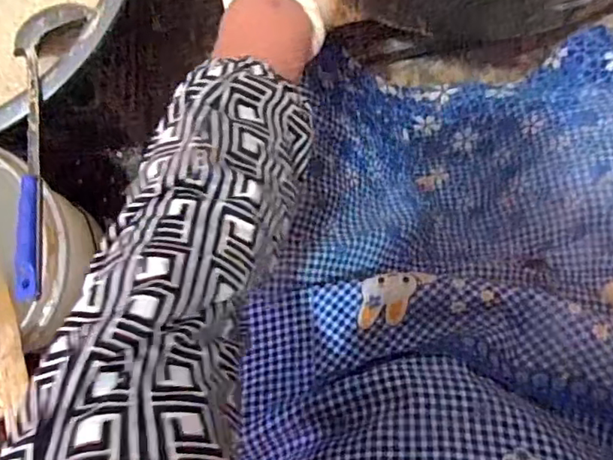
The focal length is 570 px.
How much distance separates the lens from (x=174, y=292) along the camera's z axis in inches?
9.15

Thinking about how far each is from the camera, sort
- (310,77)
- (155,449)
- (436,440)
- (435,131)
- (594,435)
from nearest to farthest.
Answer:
(155,449), (436,440), (594,435), (310,77), (435,131)

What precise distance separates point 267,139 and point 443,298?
0.178 metres

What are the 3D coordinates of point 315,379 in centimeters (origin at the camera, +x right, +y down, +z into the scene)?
(0.5, 10.5, 39.4)

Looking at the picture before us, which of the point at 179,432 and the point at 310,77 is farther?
the point at 310,77

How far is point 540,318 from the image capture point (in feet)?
1.306

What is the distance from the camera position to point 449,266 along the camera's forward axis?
18.55 inches

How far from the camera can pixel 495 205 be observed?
506mm

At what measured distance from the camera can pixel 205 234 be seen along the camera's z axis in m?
0.260

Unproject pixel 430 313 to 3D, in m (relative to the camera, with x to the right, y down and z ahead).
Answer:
(0.085, 0.059, 0.406)

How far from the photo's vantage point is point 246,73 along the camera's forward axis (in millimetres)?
317

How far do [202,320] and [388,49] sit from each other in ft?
2.449

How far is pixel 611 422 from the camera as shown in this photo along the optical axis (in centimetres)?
38.1

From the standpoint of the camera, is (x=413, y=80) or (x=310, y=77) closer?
(x=310, y=77)

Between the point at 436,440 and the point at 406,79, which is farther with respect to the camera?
the point at 406,79

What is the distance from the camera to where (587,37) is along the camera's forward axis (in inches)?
22.45

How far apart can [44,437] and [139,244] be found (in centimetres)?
9.2

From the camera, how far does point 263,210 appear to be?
28.7 cm

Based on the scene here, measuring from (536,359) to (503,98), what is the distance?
0.882 feet

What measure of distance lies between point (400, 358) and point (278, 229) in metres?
0.135

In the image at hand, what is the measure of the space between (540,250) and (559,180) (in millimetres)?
63

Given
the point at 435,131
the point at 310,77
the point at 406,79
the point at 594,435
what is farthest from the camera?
the point at 406,79

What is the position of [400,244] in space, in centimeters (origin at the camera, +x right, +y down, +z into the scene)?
(7.4, 1.3, 47.4)
